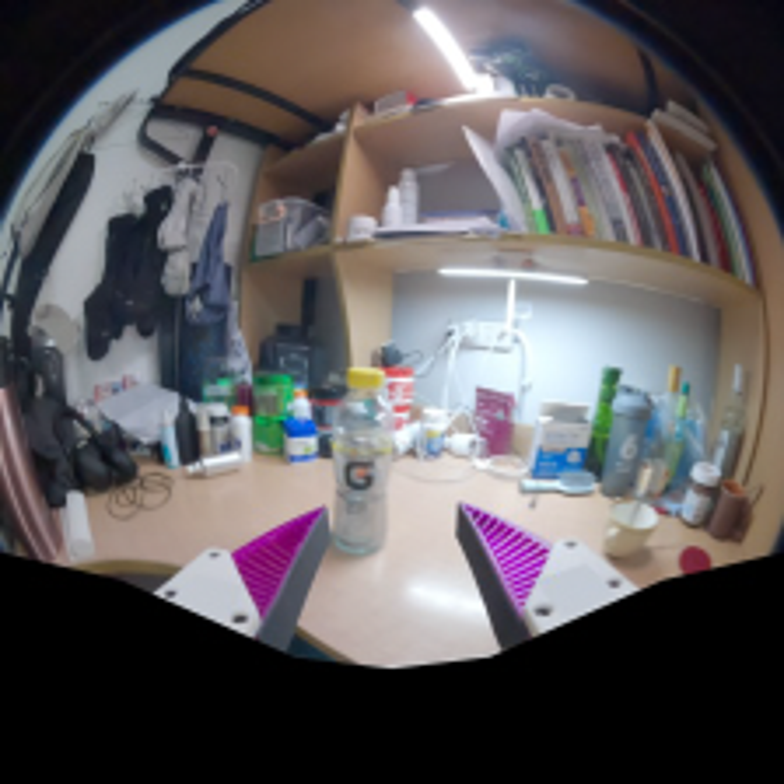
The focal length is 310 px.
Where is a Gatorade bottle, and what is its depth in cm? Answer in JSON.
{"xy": [362, 439], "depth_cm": 32.7}
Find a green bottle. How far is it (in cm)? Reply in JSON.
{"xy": [603, 418], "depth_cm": 55.7}
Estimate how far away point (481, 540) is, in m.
0.10
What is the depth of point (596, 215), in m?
0.39
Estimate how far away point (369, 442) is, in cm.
32.8
